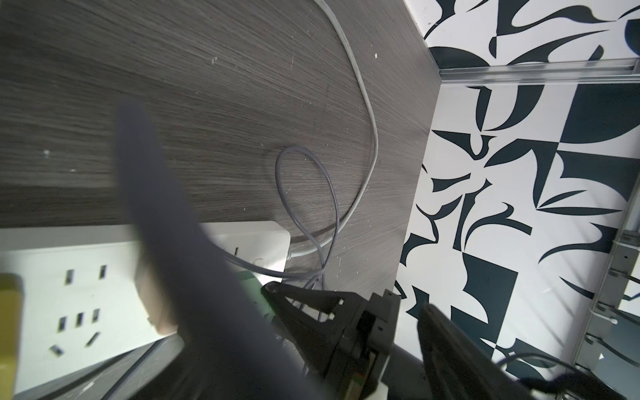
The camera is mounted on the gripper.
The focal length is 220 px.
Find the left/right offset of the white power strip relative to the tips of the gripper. The lateral move that lines the hand up with the white power strip is 134 millimetres left.
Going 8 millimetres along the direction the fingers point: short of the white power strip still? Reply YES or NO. YES.
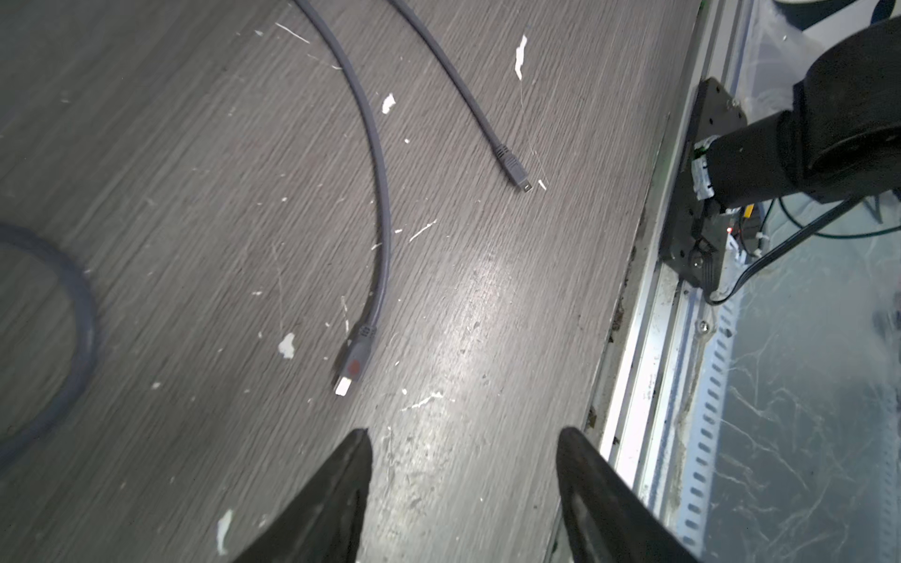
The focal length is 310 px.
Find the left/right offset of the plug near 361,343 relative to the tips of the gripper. The lateral move that lines the hand up with the plug near 361,343 is 50 millimetres left.
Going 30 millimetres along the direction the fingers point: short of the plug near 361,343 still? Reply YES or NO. YES.
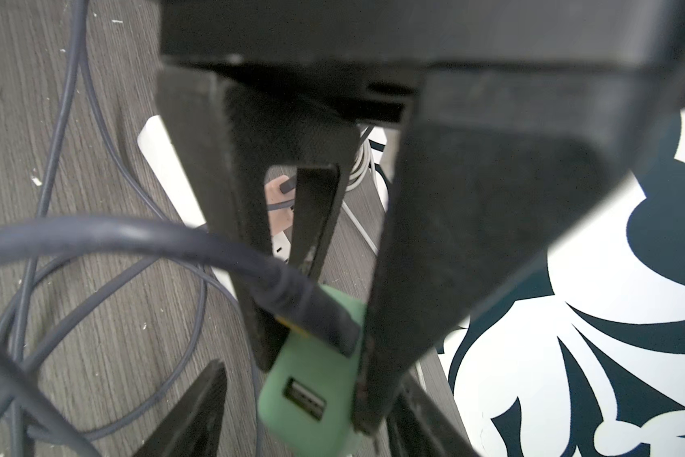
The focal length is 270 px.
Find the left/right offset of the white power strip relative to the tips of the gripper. The lateral move that lines the hand up with the white power strip is 131 millimetres left.
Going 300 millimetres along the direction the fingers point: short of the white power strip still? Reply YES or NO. NO.
